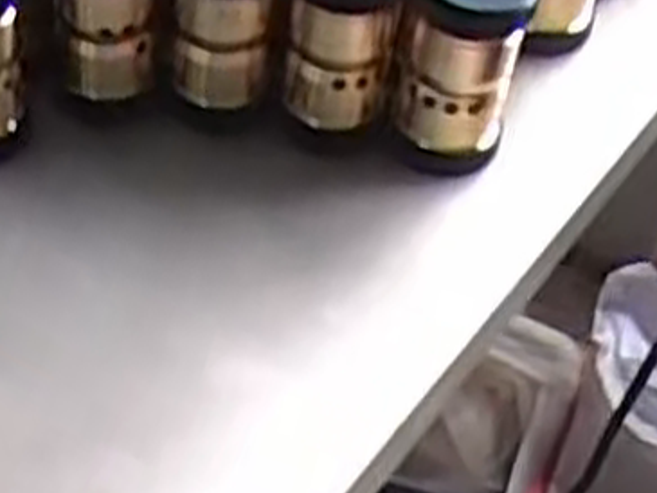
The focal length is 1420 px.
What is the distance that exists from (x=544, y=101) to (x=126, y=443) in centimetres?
25.7

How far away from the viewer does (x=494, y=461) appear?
4.084 ft

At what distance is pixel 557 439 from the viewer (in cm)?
113.4

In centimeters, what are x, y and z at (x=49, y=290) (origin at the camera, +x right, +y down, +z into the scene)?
(-10.0, 1.6, 50.3)

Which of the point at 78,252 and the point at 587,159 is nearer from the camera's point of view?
the point at 78,252

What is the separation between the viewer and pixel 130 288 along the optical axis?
50.6 cm

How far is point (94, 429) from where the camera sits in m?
0.47

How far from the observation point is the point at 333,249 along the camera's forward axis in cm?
53.1

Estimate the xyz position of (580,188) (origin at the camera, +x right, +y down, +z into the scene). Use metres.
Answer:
(0.124, -0.029, 0.712)

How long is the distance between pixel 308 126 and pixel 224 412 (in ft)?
0.43

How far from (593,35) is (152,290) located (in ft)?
0.75

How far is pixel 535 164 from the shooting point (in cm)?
65.9

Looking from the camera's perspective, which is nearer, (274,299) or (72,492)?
(72,492)

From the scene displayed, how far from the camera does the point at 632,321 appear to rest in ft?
3.60

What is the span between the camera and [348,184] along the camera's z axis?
0.55 metres

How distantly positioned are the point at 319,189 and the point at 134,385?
0.363ft

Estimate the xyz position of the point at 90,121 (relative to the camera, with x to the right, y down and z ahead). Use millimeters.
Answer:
(-95, -50, 562)

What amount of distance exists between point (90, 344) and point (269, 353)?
0.06 metres

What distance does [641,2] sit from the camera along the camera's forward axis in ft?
2.07

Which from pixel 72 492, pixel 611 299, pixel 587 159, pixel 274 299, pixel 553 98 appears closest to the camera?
pixel 72 492

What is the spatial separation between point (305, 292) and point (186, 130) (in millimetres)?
90

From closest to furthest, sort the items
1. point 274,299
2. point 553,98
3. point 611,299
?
point 274,299, point 553,98, point 611,299

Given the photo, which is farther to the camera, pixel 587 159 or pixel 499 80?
pixel 587 159
